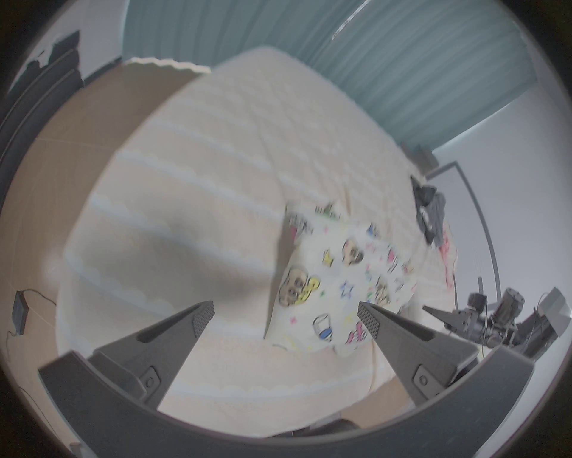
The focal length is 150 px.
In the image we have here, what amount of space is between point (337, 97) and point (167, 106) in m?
0.84

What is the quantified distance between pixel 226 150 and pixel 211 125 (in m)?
0.06

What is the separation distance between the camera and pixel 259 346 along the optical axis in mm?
150

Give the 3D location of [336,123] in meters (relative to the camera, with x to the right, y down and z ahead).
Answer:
(0.177, -0.367, 0.459)

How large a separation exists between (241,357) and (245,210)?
17.5cm

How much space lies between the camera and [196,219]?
0.16 meters

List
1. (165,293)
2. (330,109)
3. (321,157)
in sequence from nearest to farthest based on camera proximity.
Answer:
1. (165,293)
2. (321,157)
3. (330,109)

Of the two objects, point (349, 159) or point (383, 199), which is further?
point (383, 199)

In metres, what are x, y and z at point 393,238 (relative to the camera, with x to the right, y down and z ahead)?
(0.311, 0.025, 0.391)

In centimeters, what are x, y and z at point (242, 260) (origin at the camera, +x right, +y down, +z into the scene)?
(-5.0, 3.7, 17.5)

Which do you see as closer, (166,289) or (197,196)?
(166,289)

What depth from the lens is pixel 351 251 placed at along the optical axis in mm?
210

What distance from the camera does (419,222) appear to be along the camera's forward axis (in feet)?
2.01

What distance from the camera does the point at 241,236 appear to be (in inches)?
7.21

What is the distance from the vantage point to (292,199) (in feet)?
0.80

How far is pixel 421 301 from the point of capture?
356 millimetres

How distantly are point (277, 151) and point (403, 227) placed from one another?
503 mm

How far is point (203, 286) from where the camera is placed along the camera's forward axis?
145 millimetres

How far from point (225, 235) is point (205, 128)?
0.18 metres

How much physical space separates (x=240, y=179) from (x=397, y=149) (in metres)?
1.37

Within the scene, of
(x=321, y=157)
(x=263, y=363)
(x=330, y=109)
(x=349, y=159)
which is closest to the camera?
(x=263, y=363)

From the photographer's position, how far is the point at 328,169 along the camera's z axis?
0.33 m
